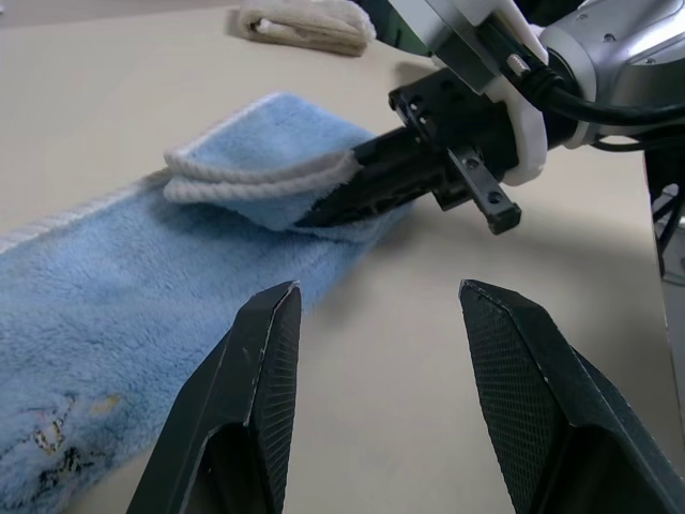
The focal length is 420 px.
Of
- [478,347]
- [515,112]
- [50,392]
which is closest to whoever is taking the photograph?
[478,347]

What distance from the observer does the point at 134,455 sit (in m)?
0.13

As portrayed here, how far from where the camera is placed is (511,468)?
0.08 metres

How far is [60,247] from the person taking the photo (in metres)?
0.18

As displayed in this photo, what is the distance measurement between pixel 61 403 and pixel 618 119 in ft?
0.70

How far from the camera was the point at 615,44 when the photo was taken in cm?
18.7

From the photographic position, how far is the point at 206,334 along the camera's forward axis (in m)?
0.17

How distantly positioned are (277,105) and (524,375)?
0.25 metres

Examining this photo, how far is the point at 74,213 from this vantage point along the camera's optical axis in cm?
20.2

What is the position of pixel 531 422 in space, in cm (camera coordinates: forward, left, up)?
(6.7, -3.0, -2.6)

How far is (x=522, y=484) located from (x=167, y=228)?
186 mm

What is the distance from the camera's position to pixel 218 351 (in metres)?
0.07

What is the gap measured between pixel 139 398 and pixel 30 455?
0.104ft

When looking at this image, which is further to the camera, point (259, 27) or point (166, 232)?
point (259, 27)

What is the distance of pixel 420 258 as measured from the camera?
23.8cm

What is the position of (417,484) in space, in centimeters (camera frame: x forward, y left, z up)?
(14.1, -2.5, -7.6)

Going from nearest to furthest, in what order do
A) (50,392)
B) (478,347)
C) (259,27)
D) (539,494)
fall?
(539,494)
(478,347)
(50,392)
(259,27)

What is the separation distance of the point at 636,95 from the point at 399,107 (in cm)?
10.6

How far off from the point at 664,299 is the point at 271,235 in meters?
0.25

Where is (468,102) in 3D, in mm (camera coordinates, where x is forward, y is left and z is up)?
(192, -57, 72)

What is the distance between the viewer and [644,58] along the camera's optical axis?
185 mm

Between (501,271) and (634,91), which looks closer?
(634,91)
